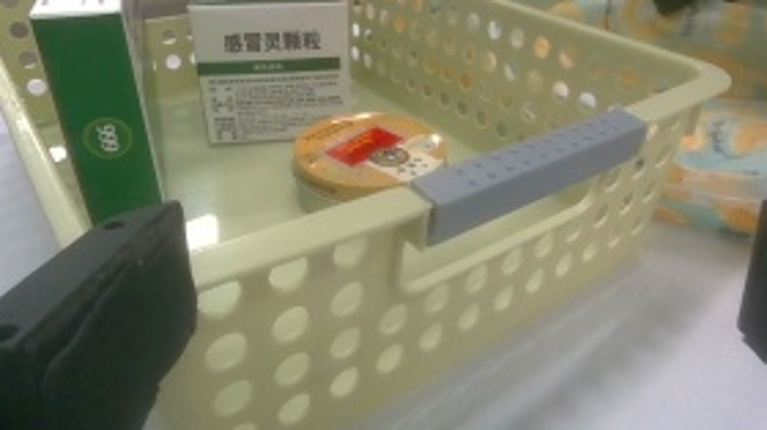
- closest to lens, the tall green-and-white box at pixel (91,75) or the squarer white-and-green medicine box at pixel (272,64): the tall green-and-white box
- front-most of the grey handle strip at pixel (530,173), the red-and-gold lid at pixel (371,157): the grey handle strip
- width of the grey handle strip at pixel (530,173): 1.4 cm
